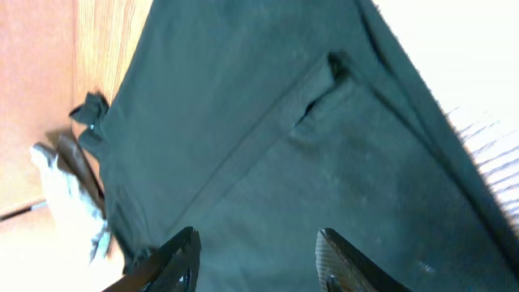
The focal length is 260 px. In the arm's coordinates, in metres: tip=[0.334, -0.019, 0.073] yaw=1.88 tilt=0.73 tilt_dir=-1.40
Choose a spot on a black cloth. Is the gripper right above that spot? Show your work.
Black cloth: at (271, 137)
Where the gripper would land: (352, 170)
Offset right in the picture ≈ -0.063 m
Offset up in the picture ≈ 0.006 m
Picture right, in the arm's axes = (cos(yaw), sin(yaw)) = (cos(1.88), sin(1.88)) = (-0.304, 0.953)
Picture up, in the arm's axes = (-sin(yaw), cos(yaw)) = (-0.953, -0.304)
Move = offset right * picture right + offset up * picture up = -0.063 * (-0.304, 0.953) + 0.006 * (-0.953, -0.304) = (0.013, -0.062) m
New position = tip + move = (0.334, -0.019) + (0.013, -0.062) = (0.347, -0.081) m
Distance to move = sqrt(0.013^2 + (-0.062)^2) = 0.063 m
Lined up (within 0.02 m)? 0.063 >= 0.02, so no
